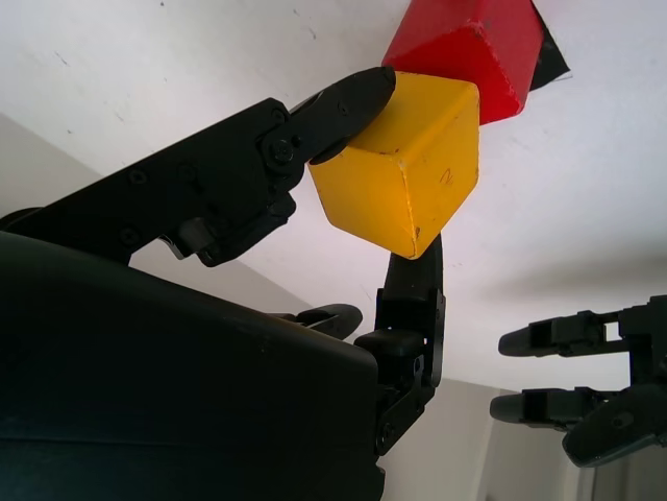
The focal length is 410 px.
For the spot at pixel (270, 55) versus the red block at (469, 47), the deeper object is the spot at pixel (270, 55).
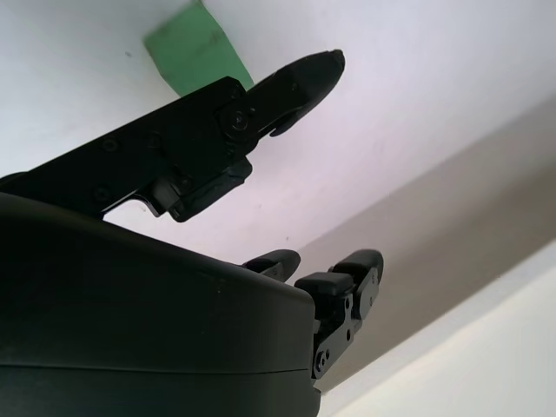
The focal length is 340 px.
For the green block at (195, 53) versus the spot at pixel (256, 32), the deeper object is the spot at pixel (256, 32).
